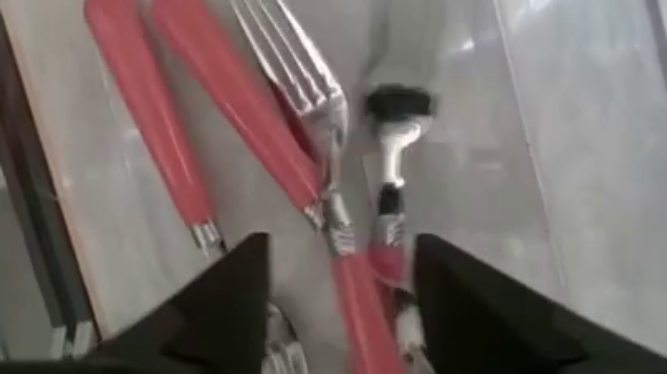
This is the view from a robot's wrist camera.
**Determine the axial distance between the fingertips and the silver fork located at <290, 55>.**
10.2 cm

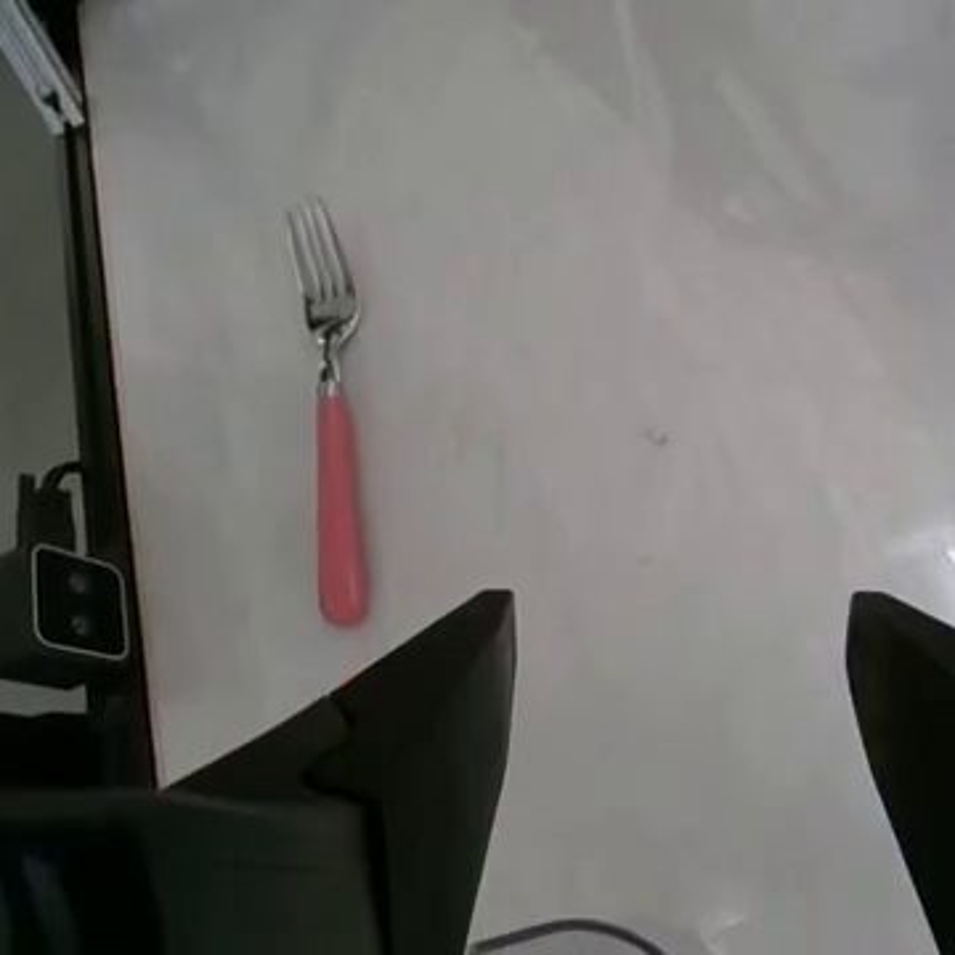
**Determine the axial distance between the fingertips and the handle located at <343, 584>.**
20.8 cm

